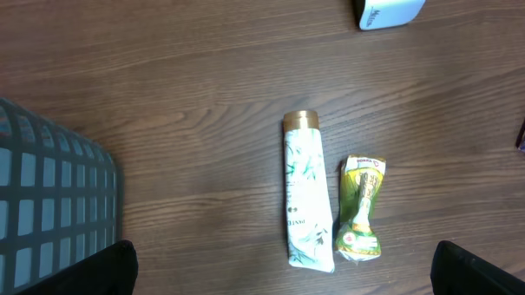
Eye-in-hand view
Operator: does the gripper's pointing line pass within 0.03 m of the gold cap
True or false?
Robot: False
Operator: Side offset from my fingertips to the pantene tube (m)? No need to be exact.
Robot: Right: 0.04 m
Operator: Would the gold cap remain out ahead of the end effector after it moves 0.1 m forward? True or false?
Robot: True
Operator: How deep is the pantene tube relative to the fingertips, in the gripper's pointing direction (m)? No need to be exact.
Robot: Approx. 0.23 m
